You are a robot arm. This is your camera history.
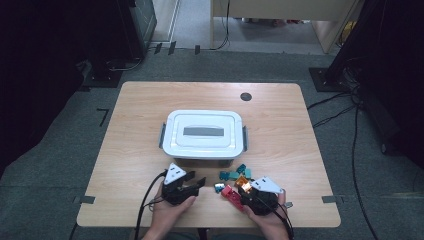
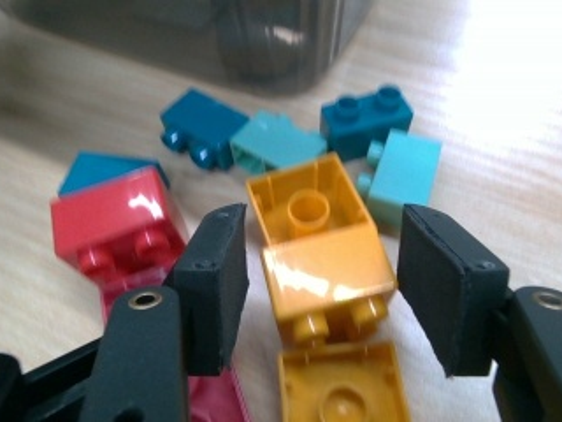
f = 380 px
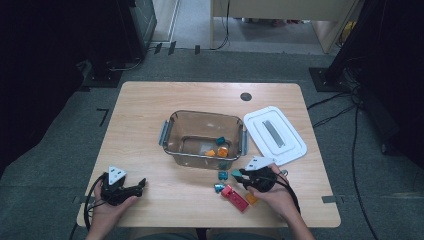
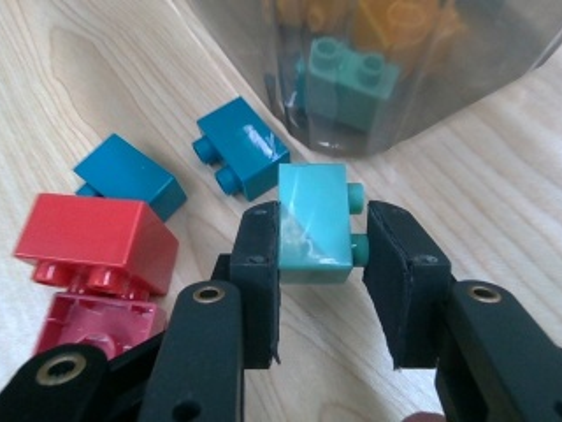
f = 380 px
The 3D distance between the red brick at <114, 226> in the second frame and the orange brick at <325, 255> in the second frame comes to six centimetres.
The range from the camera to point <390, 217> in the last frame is nine centimetres.
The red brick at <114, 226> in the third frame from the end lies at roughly eleven centimetres from the camera.
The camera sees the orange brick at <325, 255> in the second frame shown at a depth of ten centimetres.
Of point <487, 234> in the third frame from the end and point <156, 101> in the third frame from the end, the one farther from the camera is point <156, 101> in the third frame from the end.
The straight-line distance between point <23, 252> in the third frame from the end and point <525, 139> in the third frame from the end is twenty centimetres.
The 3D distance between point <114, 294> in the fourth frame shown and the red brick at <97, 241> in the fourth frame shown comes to two centimetres.
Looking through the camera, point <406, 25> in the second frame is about twenty centimetres away.
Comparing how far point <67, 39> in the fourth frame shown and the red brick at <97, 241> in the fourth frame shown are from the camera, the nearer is the red brick at <97, 241> in the fourth frame shown.
